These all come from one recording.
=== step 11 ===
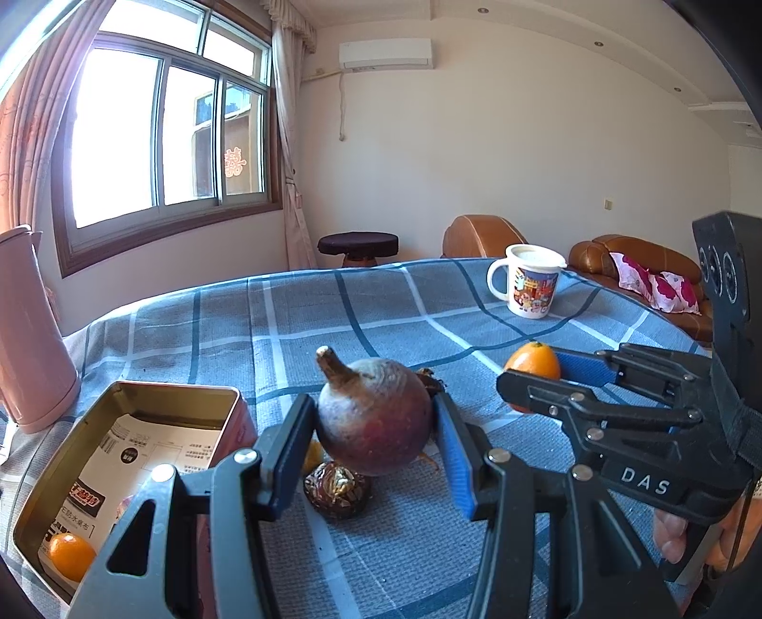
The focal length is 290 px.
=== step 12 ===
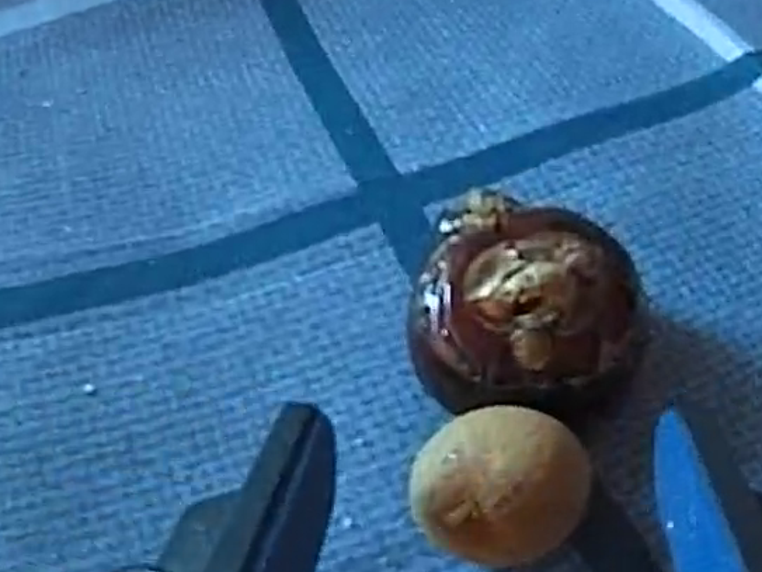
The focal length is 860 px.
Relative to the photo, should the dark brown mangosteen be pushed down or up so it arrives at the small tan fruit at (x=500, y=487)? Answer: down
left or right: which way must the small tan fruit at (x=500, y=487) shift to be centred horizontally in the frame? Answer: left
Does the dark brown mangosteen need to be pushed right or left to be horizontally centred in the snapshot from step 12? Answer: left
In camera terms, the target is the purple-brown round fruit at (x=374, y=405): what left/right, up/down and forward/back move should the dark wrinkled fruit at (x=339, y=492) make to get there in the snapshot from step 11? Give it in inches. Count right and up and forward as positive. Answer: [0.8, 2.7, -1.9]
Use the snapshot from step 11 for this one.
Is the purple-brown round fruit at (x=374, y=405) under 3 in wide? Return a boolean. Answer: True
